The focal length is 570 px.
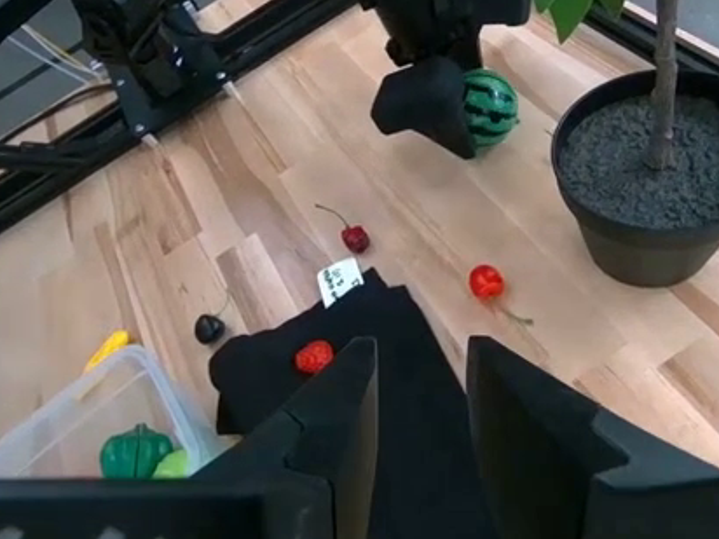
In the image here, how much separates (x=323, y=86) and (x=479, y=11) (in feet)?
0.785

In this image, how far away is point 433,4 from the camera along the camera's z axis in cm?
38.4

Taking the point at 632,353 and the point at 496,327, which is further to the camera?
the point at 496,327

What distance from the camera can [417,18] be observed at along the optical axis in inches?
15.32

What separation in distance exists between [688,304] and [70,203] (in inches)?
24.16

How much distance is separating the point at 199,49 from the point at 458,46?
1.105 ft

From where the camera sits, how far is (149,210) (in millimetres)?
587

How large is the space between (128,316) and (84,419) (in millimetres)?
139

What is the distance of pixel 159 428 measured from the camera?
1.454 feet

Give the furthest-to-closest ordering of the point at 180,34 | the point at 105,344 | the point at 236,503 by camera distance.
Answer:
1. the point at 180,34
2. the point at 105,344
3. the point at 236,503

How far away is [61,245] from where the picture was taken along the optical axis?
60.5 centimetres

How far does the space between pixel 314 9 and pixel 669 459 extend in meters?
0.688

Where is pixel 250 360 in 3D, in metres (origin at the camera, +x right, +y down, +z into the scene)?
(-0.079, 0.066, 0.415)

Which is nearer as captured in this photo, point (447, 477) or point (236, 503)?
point (236, 503)

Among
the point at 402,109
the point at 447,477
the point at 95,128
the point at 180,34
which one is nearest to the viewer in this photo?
the point at 447,477

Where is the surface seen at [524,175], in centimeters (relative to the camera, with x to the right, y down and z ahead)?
(13.5, -7.7, 45.6)

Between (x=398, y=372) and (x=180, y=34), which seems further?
(x=180, y=34)

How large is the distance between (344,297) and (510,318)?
0.415 ft

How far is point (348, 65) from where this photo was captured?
60.5 cm

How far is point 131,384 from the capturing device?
0.408 m

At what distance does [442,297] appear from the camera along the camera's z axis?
0.423 meters

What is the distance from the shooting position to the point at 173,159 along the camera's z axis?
24.40 inches

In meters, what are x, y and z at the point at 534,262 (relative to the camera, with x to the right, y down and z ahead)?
(0.129, -0.005, 0.413)
